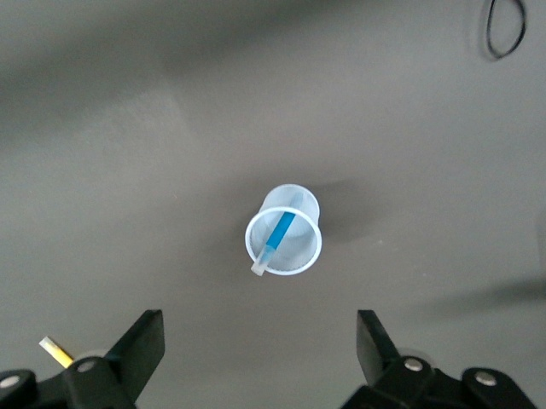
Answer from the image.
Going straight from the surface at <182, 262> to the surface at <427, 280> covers 15.1 inches.
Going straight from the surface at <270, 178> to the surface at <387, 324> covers 12.0 inches.
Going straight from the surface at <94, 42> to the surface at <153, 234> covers 11.1 inches.
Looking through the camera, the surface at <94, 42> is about 17.1 inches away.
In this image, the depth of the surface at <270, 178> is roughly 18.5 inches.
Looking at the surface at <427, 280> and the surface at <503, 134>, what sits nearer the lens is the surface at <503, 134>.
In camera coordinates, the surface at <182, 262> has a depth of 21.1 inches.
